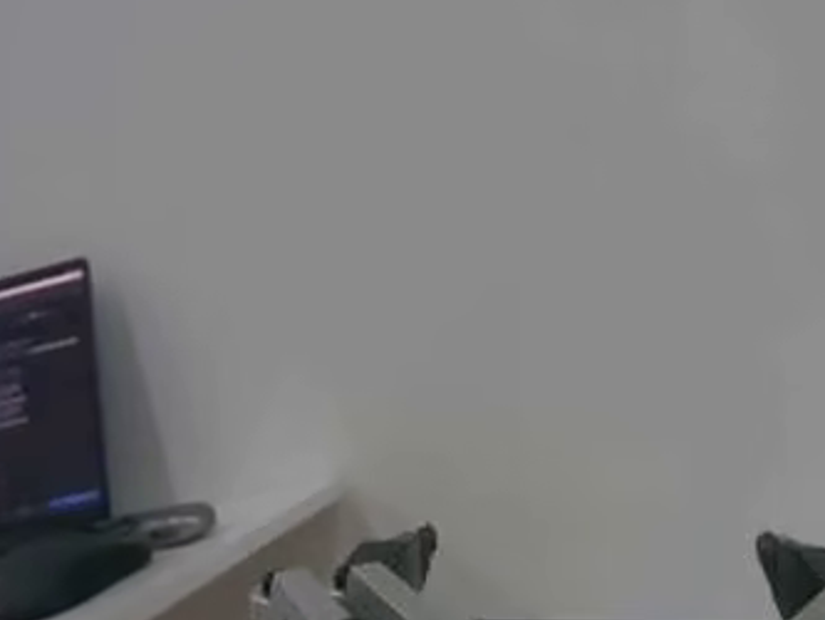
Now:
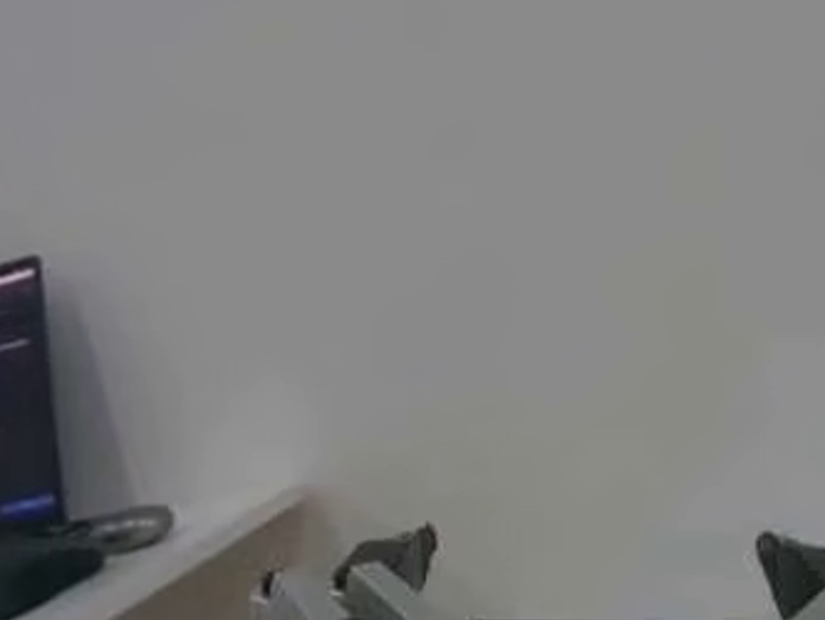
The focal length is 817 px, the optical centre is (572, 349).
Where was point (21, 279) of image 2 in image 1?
[70, 279]
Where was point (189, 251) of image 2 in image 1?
[232, 255]
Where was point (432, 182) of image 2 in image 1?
[470, 190]
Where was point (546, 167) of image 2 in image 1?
[583, 176]
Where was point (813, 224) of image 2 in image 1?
out of view
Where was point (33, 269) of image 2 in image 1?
[81, 270]
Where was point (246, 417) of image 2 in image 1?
[285, 418]
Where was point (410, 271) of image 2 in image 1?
[447, 277]
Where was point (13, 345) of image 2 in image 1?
[63, 344]
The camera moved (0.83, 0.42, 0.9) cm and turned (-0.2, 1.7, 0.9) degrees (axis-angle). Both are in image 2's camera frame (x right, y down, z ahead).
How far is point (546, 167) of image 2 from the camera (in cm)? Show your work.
In image 1: (583, 176)
Lens distortion: small
Corrected for the turn = (583, 176) rotated by (0.2, -1.7, -0.9) degrees = (556, 173)
Parallax in x = 556 - 546 = 10 px
Pixels from centre = 556 - 572 = -16 px
Depth = (focal length * move right - pixels from centre * move ahead) / parallax = (817 * 0.83 - (-16) * 0.9) / 10 = (678.11 - (-14.4)) / 10 = 692.51 / 10 = 69.3 cm
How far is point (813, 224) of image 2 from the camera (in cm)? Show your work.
In image 1: out of view, so can't triangulate
Depth by eye ≈ 65.7 cm
